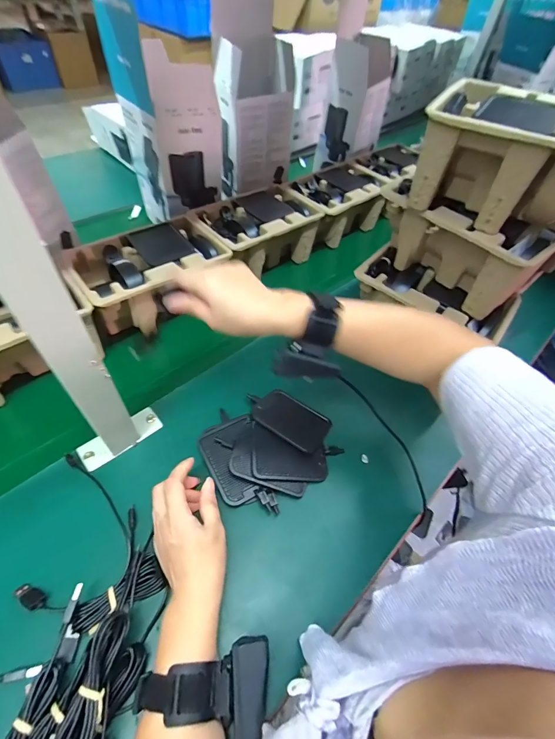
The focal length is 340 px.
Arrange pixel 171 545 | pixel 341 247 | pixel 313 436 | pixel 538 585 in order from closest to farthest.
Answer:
pixel 538 585
pixel 171 545
pixel 313 436
pixel 341 247

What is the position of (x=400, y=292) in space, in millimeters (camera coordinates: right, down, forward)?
(194, -122, 532)

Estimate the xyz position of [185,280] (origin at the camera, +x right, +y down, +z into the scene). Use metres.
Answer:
(-0.092, -0.090, 0.340)

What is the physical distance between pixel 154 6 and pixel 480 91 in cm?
207.9

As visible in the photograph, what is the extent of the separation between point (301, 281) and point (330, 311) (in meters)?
0.440

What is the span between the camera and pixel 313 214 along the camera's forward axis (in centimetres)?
66.7

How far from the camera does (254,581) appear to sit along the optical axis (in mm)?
361

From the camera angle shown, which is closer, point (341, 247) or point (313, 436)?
point (313, 436)

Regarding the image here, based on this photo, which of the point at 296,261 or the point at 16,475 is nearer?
the point at 16,475

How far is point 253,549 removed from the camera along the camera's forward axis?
0.378 meters

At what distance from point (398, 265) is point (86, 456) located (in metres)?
0.527

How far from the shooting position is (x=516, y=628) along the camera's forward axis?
176mm

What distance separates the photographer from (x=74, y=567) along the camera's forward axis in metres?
0.361

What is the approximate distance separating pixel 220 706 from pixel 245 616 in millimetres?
74

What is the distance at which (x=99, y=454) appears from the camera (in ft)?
1.392

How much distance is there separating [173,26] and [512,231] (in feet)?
7.022

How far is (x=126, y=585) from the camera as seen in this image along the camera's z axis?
327 mm

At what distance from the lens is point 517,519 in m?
0.208

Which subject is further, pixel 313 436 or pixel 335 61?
pixel 335 61

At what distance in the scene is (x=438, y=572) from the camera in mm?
241

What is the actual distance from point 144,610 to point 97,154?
1.182 metres

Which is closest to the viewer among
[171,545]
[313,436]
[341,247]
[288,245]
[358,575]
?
[171,545]

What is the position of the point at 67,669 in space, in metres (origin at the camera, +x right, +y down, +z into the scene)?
(-0.186, 0.267, 0.301)
